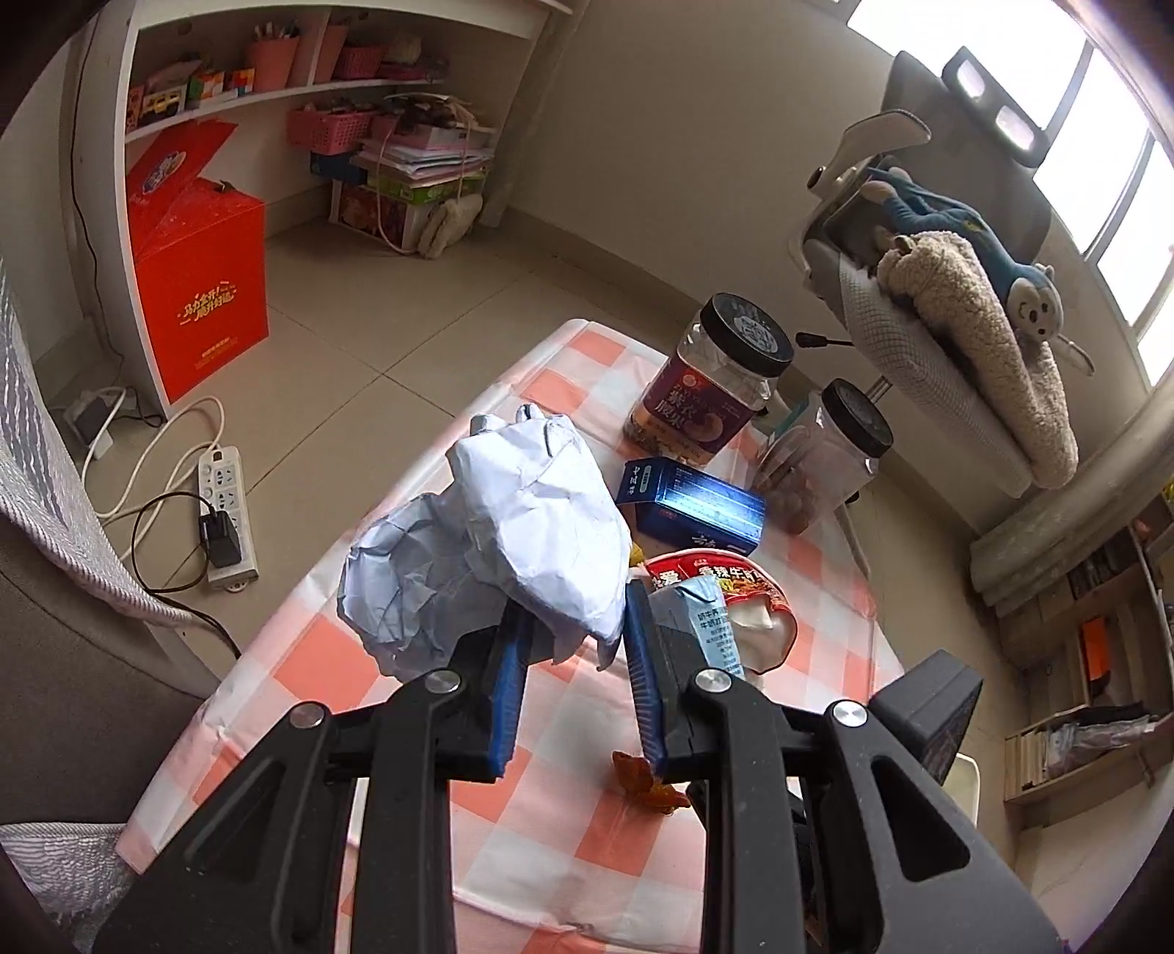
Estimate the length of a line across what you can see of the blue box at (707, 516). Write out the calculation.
Actual size ≈ 13.6 cm
Edges: (621, 482), (760, 538)
Size in pixels = √((760 - 621)² + (538 - 482)²) = 150 px
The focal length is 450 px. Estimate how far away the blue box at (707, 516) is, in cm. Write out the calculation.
Distance = focal length × actual size / size in pixels = 450 × 13.6 / 150 = 40.8 cm
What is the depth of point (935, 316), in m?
0.387
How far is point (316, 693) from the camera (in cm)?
22.7
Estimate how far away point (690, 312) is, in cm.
122.5
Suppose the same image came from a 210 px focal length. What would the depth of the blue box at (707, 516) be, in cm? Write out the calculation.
Distance = focal length × actual size / size in pixels = 210 × 13.6 / 150 = 19.0 cm
